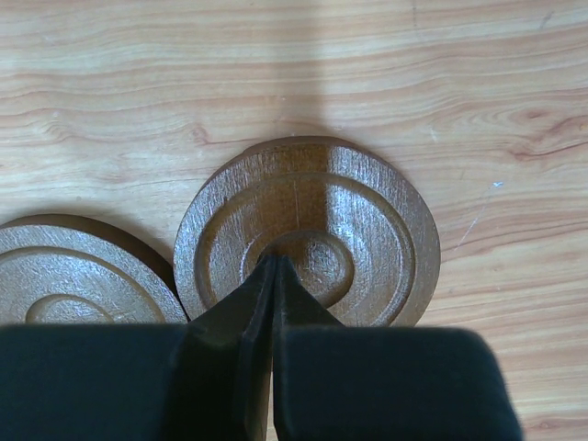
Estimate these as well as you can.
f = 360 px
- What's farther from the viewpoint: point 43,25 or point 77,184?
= point 77,184
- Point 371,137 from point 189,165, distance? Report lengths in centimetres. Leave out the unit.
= 7.1
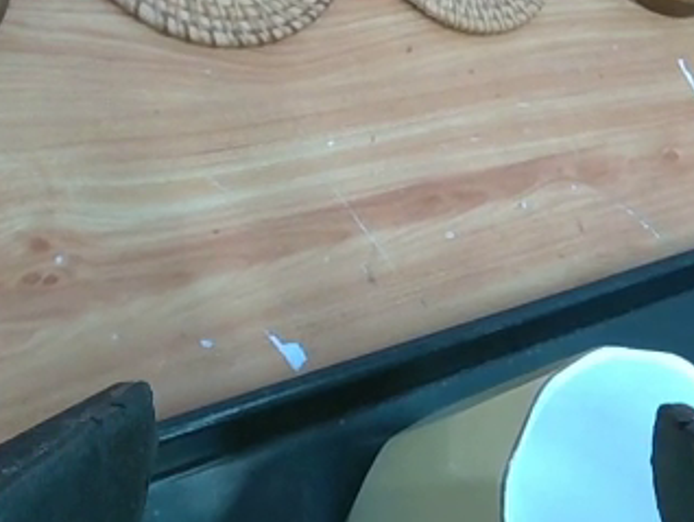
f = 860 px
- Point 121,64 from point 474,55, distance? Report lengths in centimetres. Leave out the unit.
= 14.4
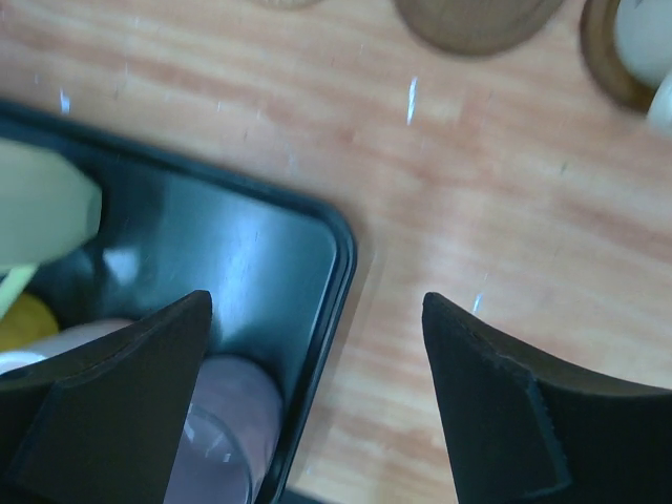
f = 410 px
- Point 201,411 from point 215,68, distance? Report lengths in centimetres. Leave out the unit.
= 22.2
